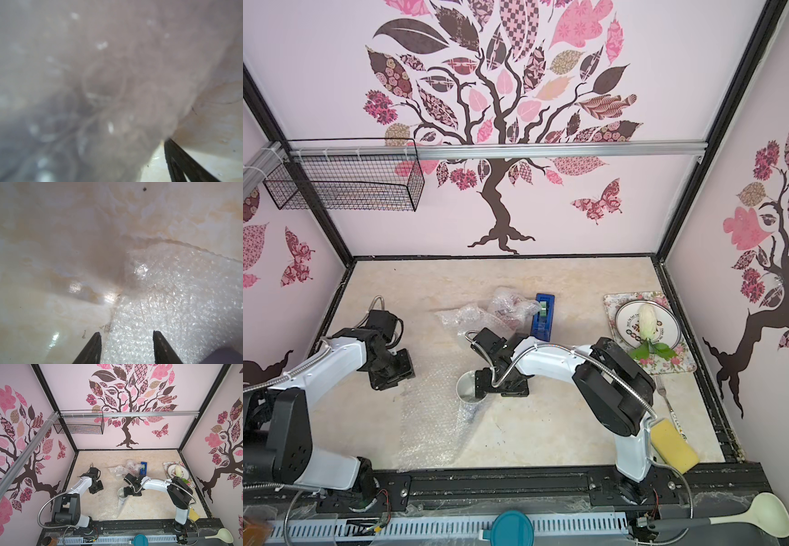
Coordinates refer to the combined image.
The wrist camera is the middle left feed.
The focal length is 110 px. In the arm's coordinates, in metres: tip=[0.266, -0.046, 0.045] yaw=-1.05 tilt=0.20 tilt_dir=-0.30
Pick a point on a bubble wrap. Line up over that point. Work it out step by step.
Bubble wrap: pixel (189, 302)
Spot straight below the gripper: (120, 315)
Offset right in the image ≈ 0.082 m
Offset up in the image ≈ 0.009 m
Image right, in the arm's axes = (cos(yaw), sin(yaw)) = (cos(-1.05), sin(-1.05)) = (0.498, -0.867)
Image up, in the arm's axes = (-sin(yaw), cos(yaw)) = (0.867, 0.498)
Move = offset right * image right + offset up * image up = 0.082 * (0.498, -0.867) + 0.009 * (0.867, 0.498) = (0.049, -0.067) m
Target = tip + move = (0.266, -0.046) + (0.049, -0.067) = (0.315, -0.113) m
Distance to move = sqrt(0.049^2 + (-0.067)^2) = 0.083 m
Lined up before moving (within 0.02 m)? 0.083 >= 0.02, so no
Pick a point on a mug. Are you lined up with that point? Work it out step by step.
Mug: pixel (234, 363)
Spot straight below the gripper: (120, 315)
Offset right in the image ≈ 0.147 m
Offset up in the image ≈ -0.072 m
Image right, in the arm's axes = (cos(yaw), sin(yaw)) = (cos(-1.05), sin(-1.05)) = (0.498, -0.867)
Image up, in the arm's axes = (-sin(yaw), cos(yaw)) = (0.867, 0.498)
Move = offset right * image right + offset up * image up = 0.147 * (0.498, -0.867) + (-0.072) * (0.867, 0.498) = (0.011, -0.163) m
Target = tip + move = (0.266, -0.046) + (0.011, -0.163) = (0.277, -0.209) m
Distance to move = sqrt(0.011^2 + (-0.163)^2) = 0.163 m
Lined up (within 0.02 m)? 0.163 >= 0.02, so no
